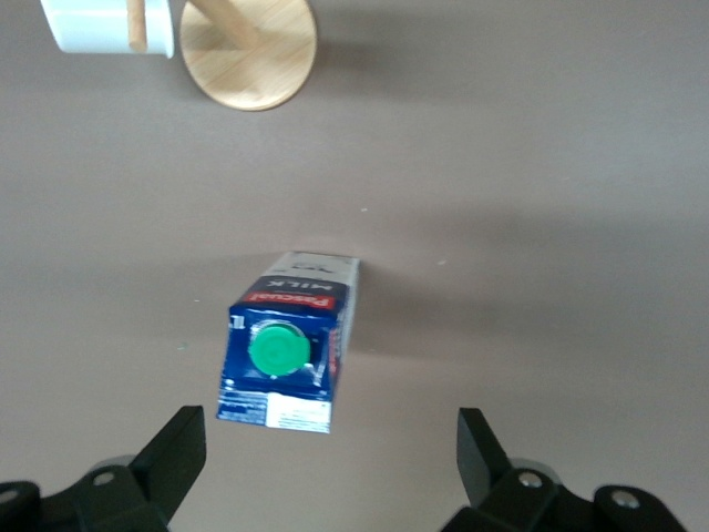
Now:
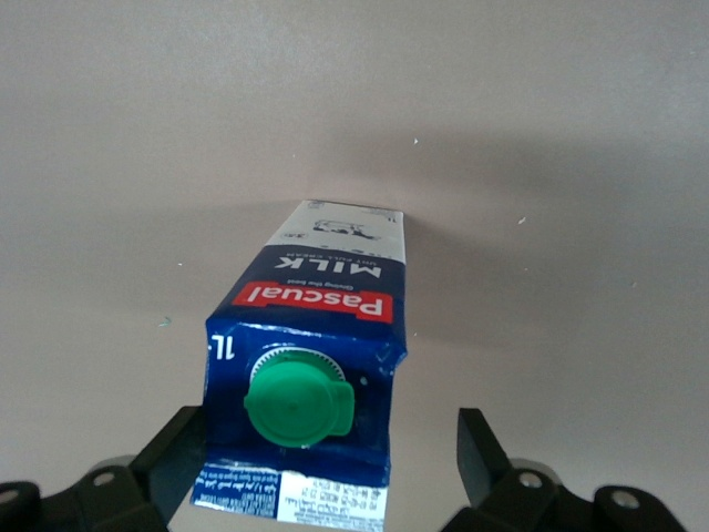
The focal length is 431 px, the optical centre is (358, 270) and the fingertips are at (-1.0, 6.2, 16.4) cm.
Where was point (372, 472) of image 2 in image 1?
[320, 392]
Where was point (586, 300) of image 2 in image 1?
[495, 320]
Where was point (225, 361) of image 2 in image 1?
[239, 330]
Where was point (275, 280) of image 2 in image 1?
[267, 291]
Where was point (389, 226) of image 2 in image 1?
[343, 266]
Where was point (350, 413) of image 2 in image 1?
[307, 355]
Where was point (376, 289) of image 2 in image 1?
[325, 295]
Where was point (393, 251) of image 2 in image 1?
[342, 278]
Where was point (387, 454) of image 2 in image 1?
[329, 384]
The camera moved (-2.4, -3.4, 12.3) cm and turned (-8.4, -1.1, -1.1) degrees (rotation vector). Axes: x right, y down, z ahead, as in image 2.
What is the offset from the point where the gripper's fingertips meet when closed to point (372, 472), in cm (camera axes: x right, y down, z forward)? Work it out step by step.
Same point in image 1: (320, 392)
Lens distortion: small
With the camera's turn undone = (320, 392) rotated by (8.4, 1.1, 1.1) degrees = (328, 325)
Shift in y = 325 - 472 = -147 px
Pixels from centre = 325 - 270 = 55 px
Depth = (focal length * move down - pixels from centre * move ahead) / shift = (431 * (-3.4) - 55 * 12.3) / (-147) = (-1465.4 - 676.5) / (-147) = -2141.9 / (-147) = 14.6 cm
Right of the camera = (x - centre x) * depth / focal length = (372 - 358) * 14.6 / 431 = 0.5 cm
Down from the camera = (y - centre y) * depth / focal length = (472 - 270) * 14.6 / 431 = 6.8 cm
From the fingertips = (right, down, depth) - fingertips = (0.5, 6.8, 14.6) - (-1.0, 6.2, 16.4) = (1.5, 0.6, -1.8) cm
Is that point where the fingertips would close? yes
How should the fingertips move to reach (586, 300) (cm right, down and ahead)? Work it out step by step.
Same point in image 1: (495, 320)
Lens distortion: small
With the camera's turn undone = (495, 320) rotated by (8.4, 1.1, 1.1) degrees = (503, 259)
Shift in x = 503 - 586 = -83 px
Pixels from centre = 503 - 358 = 145 px
Depth = (focal length * move right - pixels from centre * move ahead) / shift = (431 * (-2.4) - 145 * 12.3) / (-83) = (-1034.4 - 1783.5) / (-83) = -2817.9 / (-83) = 34.0 cm
Right of the camera: about 18.3 cm
Down from the camera: about 2.4 cm
From the fingertips = (right, down, depth) - fingertips = (18.3, 2.4, 34.0) - (-1.0, 6.2, 16.4) = (19.3, -3.8, 17.6) cm
Is that point where the fingertips would close? no
